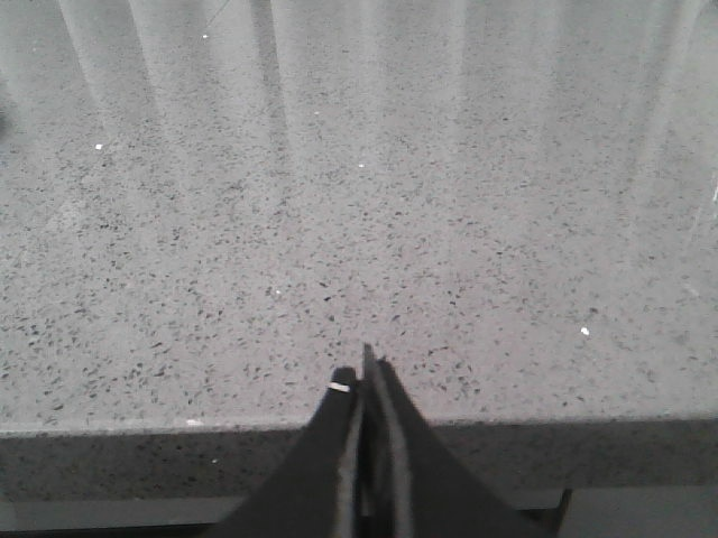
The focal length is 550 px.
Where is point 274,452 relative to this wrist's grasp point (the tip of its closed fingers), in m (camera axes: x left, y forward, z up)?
(0.028, 0.053, -0.028)

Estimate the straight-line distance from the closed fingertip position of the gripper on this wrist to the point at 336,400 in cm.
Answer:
2.3

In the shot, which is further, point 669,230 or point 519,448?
point 669,230

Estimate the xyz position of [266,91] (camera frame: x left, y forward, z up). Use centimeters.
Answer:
(6.4, 39.6, 11.8)

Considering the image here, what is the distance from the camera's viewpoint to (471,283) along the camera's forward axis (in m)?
0.214

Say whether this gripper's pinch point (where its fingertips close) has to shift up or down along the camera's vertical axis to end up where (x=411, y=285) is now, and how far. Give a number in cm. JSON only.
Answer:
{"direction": "up", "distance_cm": 2.1}

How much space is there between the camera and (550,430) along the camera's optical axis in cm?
16.5

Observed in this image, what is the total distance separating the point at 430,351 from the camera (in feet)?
0.613

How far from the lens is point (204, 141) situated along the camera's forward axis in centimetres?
32.9

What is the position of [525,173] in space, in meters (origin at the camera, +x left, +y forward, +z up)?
(-0.087, 0.283, 0.042)

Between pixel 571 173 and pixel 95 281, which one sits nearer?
pixel 95 281

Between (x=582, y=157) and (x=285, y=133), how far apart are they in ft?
0.555

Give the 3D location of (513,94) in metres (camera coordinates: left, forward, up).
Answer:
(-0.105, 0.371, 0.108)

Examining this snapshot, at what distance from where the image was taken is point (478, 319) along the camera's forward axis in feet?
0.650

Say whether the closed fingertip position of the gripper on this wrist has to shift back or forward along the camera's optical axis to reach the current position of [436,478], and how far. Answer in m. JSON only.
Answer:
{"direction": "back", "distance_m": 0.044}

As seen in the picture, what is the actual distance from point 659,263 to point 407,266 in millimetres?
98

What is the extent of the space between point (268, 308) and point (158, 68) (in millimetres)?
319

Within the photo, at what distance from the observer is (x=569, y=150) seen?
0.988ft

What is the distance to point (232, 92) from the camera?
1.299 feet

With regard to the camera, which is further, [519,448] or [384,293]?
[384,293]

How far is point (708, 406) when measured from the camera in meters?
0.165

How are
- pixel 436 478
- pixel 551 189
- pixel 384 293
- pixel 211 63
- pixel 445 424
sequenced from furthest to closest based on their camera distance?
pixel 211 63 → pixel 551 189 → pixel 384 293 → pixel 445 424 → pixel 436 478

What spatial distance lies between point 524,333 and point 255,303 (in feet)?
0.324

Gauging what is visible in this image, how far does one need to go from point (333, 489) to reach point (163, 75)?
0.423 m

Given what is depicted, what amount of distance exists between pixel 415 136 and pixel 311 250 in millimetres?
124

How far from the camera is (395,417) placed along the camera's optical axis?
0.089m

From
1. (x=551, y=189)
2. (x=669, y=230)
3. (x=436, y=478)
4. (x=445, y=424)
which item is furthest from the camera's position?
(x=551, y=189)
